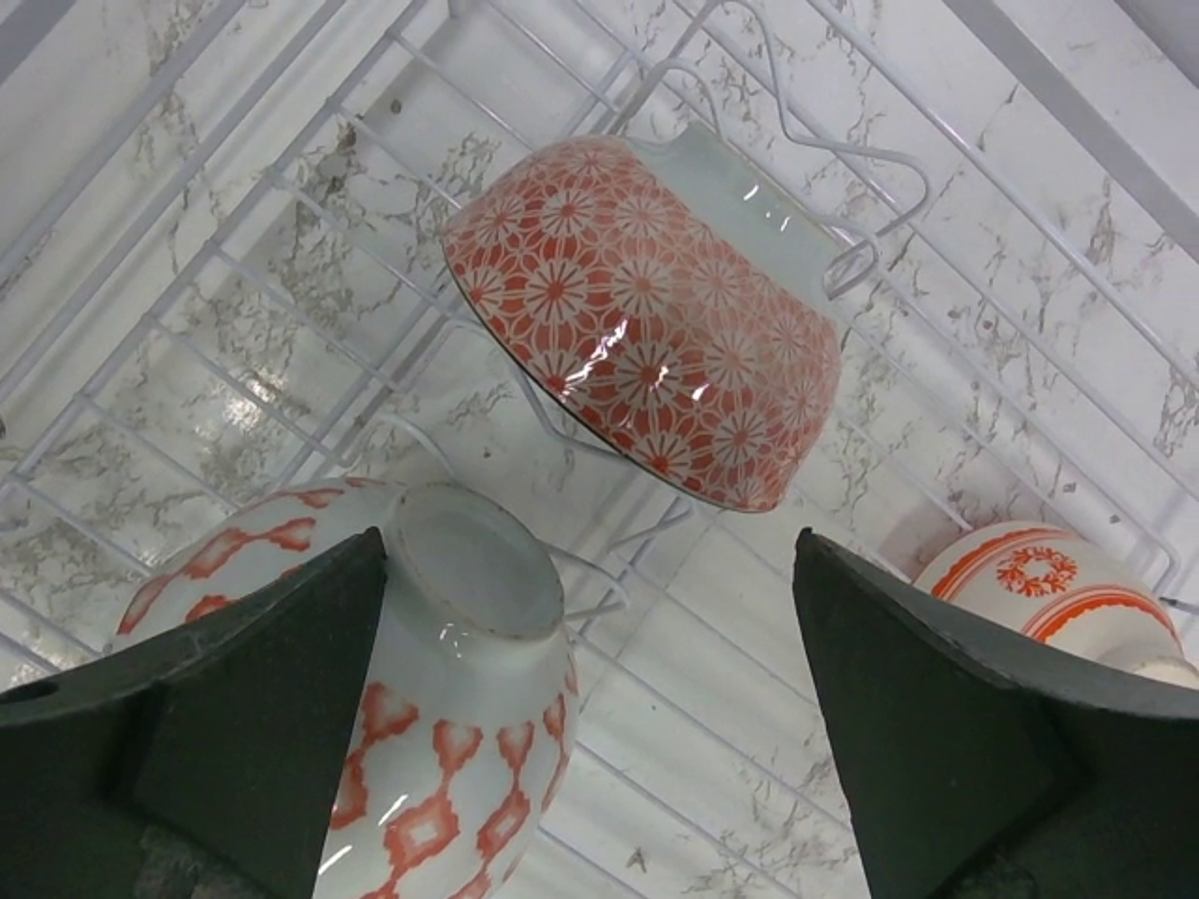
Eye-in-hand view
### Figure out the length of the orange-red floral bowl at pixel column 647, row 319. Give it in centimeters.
9.5 cm.

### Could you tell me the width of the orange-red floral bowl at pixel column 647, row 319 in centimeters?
6.7 cm.

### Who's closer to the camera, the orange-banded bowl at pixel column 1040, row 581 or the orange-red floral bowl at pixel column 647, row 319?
The orange-red floral bowl.

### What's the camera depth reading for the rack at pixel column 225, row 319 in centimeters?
24.7 cm.

